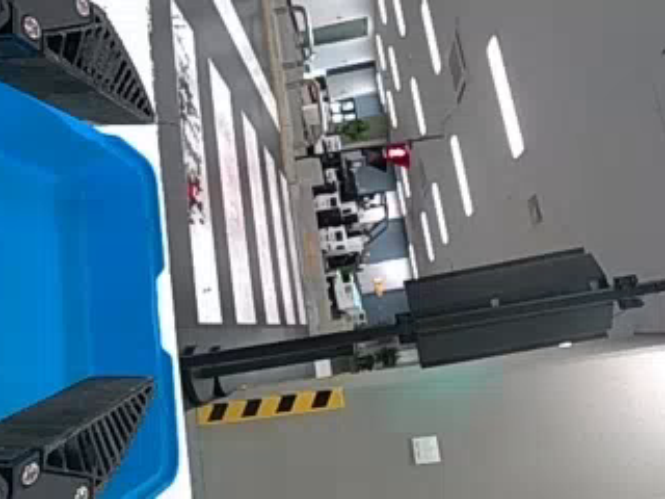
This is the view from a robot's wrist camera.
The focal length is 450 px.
Determine the distance from the bare bin floor at [25, 279] to pixel [335, 423].
=> ~7.1 ft
I'd like to know the distance between pixel [343, 107] and pixel [518, 385].
=> ~20.3 ft
In the actual world, pixel [208, 421] is how far from pixel [262, 171]?
=> ~10.8 ft
How far back from the lens is pixel [131, 188]?
=> ~1.5 ft
In three-dimensional space, how far apart are pixel [131, 188] and pixel [350, 61]?
=> ~25.6 ft
please estimate depth for the bare bin floor at [25, 279]
=> ~1.2 ft
What's the camera's distance to pixel [208, 421]?
=> ~7.9 ft
